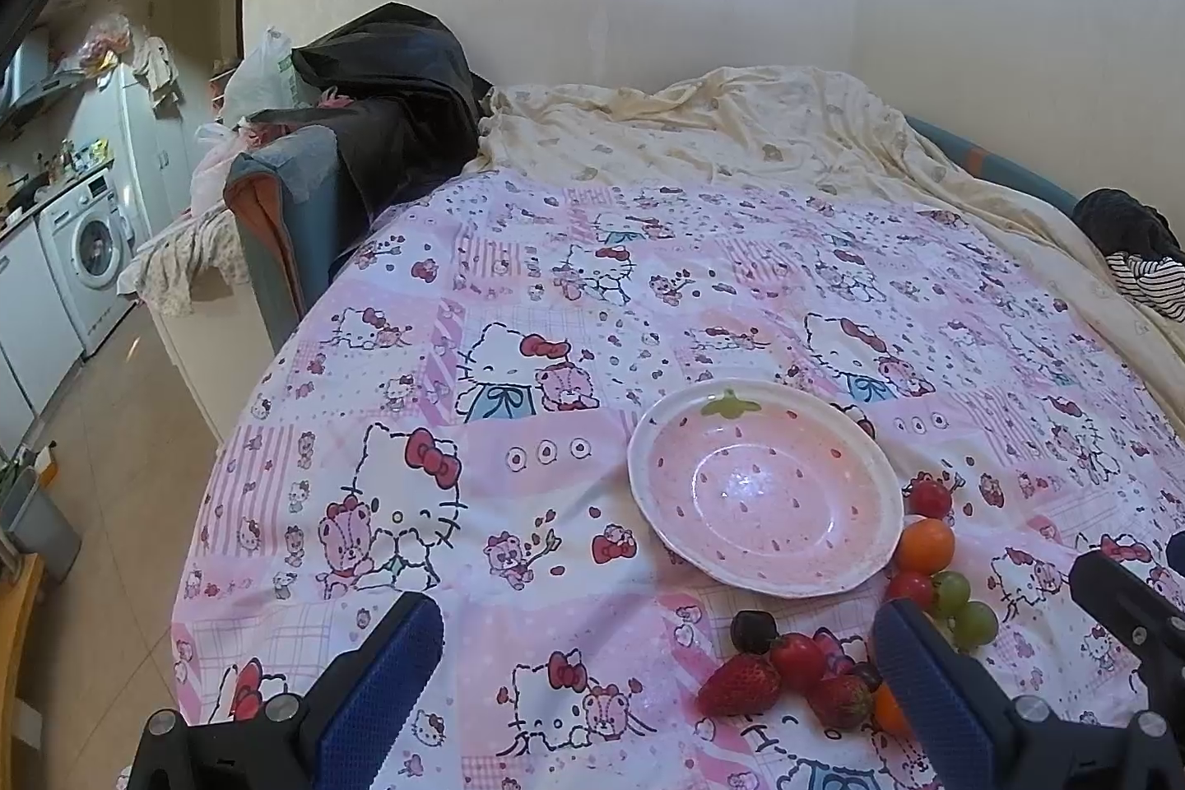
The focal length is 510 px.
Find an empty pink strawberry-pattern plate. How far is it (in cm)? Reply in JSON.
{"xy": [769, 494], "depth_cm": 36.1}
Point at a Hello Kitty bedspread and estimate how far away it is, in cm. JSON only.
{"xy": [571, 388], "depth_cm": 38.0}
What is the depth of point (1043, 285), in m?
0.68
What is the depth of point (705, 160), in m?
0.96
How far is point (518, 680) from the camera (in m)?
0.23
